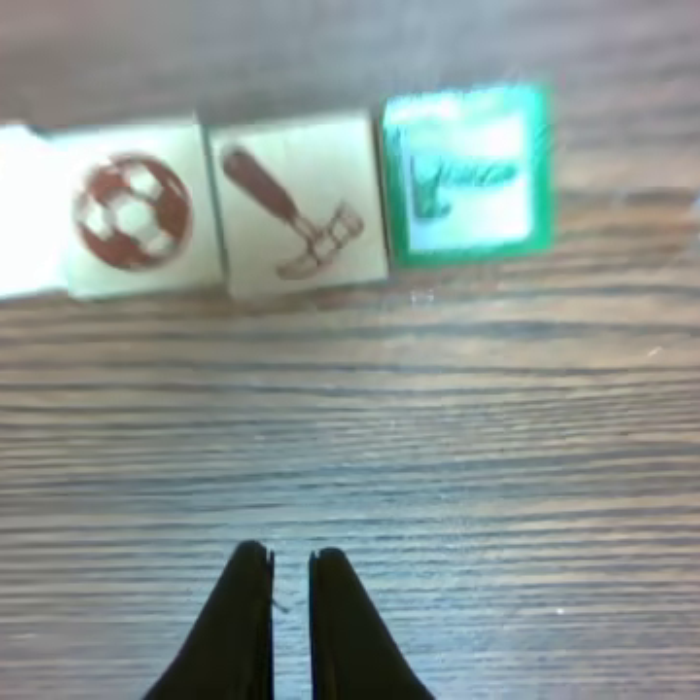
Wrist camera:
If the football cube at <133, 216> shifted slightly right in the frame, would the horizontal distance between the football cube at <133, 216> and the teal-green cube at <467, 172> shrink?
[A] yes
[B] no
[A] yes

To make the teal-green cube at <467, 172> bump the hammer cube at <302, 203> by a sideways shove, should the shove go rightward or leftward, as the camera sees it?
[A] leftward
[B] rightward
[A] leftward

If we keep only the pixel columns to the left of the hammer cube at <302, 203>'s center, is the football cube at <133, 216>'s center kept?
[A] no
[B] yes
[B] yes

